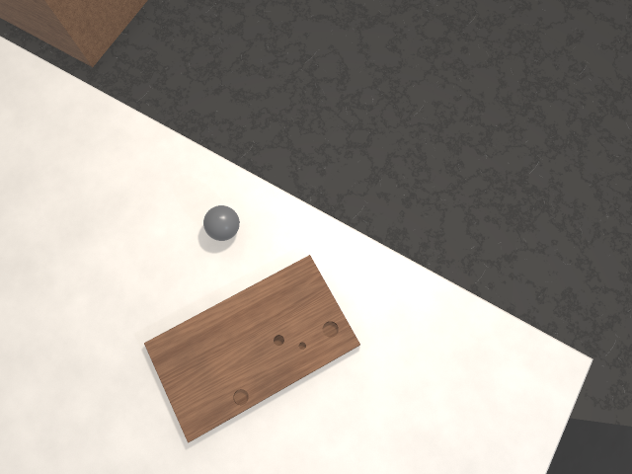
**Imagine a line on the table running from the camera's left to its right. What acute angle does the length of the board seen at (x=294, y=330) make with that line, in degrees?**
29

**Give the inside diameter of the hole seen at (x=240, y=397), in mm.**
16

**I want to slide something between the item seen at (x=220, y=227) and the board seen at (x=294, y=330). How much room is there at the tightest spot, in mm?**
58

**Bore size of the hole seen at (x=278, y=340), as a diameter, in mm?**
11

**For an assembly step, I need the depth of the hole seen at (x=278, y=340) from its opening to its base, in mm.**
9

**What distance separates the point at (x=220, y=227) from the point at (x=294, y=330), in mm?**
136

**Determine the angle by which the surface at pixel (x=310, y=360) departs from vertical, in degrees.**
90

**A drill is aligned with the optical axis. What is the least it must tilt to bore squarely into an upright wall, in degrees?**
73

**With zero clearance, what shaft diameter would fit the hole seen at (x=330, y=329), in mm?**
17

